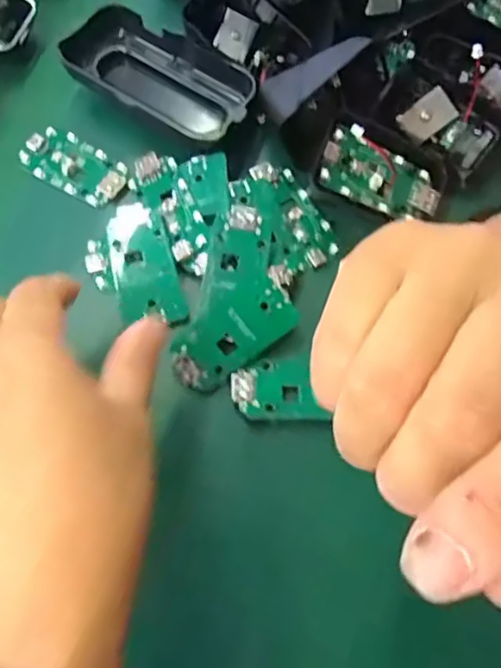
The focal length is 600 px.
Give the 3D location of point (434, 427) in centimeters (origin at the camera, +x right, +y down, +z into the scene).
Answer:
(3.5, 1.8, 11.5)

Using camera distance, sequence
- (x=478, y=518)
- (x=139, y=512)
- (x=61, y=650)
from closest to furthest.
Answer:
1. (x=478, y=518)
2. (x=61, y=650)
3. (x=139, y=512)

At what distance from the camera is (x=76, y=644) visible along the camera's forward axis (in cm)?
15.6

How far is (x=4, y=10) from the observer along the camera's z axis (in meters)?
0.357

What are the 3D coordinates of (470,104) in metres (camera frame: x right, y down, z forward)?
(0.117, -0.122, 0.311)

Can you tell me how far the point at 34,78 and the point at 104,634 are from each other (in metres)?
0.336

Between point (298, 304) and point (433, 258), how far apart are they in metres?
0.172

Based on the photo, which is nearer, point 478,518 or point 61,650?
point 478,518

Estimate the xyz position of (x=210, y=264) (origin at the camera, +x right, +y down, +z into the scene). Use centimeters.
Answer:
(-2.0, -3.4, 29.5)

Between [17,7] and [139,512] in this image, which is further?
[17,7]

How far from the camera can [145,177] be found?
31.6 centimetres

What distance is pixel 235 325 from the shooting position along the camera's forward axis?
28.7 cm

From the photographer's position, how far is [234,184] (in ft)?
1.022

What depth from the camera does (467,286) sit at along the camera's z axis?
12.9 centimetres

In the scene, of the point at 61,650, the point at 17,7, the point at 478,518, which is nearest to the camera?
the point at 478,518

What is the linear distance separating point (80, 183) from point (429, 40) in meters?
0.206

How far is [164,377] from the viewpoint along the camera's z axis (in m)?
0.285

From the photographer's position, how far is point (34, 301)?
211mm

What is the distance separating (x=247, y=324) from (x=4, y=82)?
0.230 metres

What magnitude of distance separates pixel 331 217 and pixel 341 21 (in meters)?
0.111

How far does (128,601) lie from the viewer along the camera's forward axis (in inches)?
6.74

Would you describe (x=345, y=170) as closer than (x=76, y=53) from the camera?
Yes

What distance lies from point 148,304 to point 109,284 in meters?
0.025
